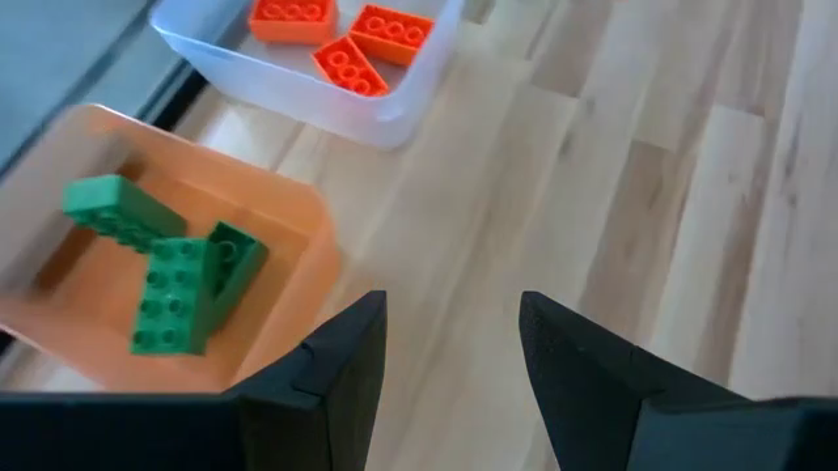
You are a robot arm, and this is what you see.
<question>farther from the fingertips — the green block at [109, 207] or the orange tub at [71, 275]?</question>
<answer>orange tub</answer>
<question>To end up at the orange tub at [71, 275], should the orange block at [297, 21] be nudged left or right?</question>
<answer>left</answer>
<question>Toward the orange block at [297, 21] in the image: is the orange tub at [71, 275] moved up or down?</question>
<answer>up</answer>
